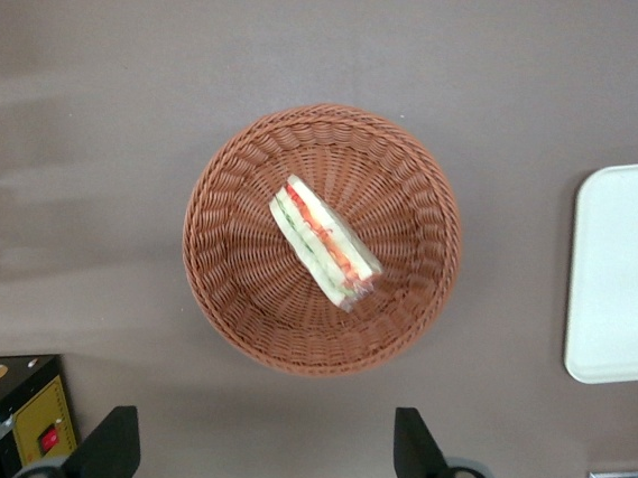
> To pick up the round reddish-brown wicker basket, how wide is it across? (Unit: inches)
11.4 in
> What is the depth value of the round reddish-brown wicker basket? (Unit: inches)
19.6 in
> what depth is the sandwich at
(Unit: inches)
16.1 in
